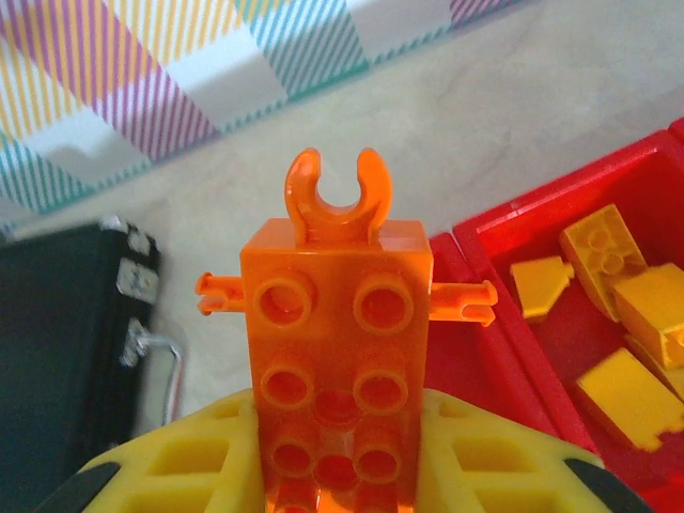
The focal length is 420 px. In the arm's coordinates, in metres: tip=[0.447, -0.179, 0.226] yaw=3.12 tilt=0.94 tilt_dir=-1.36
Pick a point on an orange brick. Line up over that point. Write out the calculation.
Orange brick: at (336, 321)
Spot straight below the gripper: (339, 416)
Offset right in the picture: about 0.009 m
Offset up in the picture: about 0.013 m
Picture right, in the arm's axes = (cos(yaw), sin(yaw)) = (cos(3.12), sin(3.12)) = (-1.000, 0.022)
Picture up, in the arm's axes = (-sin(yaw), cos(yaw)) = (-0.022, -1.000)
Move = offset right * picture right + offset up * picture up = 0.009 * (-1.000, 0.022) + 0.013 * (-0.022, -1.000) = (-0.009, -0.013) m
New position = tip + move = (0.447, -0.179) + (-0.009, -0.013) = (0.438, -0.192) m
Length of the move = sqrt((-0.009)^2 + (-0.013)^2) = 0.016 m
Lined up to begin with (within 0.02 m)? 0.016 < 0.02, so yes
